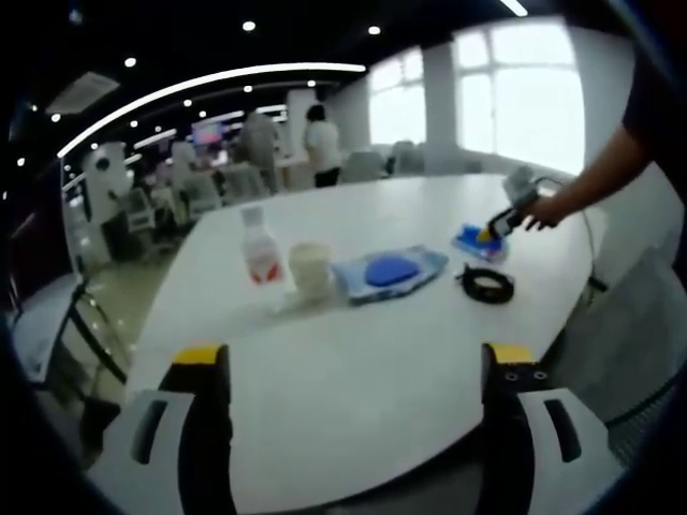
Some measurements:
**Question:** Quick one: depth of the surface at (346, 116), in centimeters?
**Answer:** 504.9 centimeters from the camera.

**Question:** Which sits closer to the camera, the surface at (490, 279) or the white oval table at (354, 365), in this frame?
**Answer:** The white oval table at (354, 365), by the look of it.

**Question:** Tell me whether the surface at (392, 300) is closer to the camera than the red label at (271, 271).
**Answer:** No.

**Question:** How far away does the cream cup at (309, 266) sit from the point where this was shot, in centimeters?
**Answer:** Approximately 33.8 centimeters.

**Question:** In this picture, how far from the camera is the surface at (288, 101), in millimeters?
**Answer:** Estimated at 4677 millimeters.

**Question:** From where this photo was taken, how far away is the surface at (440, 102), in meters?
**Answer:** Maybe 2.554 meters.

